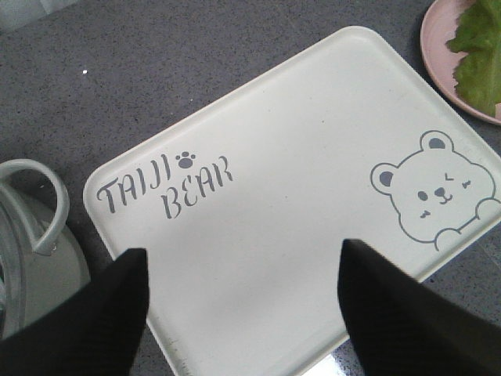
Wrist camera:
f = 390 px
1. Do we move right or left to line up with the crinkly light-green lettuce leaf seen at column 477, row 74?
Right
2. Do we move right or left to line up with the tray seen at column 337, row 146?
Right
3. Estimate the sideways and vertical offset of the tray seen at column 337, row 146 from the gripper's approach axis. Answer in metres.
0.107 metres to the right, 0.056 metres down
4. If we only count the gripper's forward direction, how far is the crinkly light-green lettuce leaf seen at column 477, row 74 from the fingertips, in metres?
Roughly 0.333 metres
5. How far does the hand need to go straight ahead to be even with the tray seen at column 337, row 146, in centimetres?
Roughly 29.2 centimetres
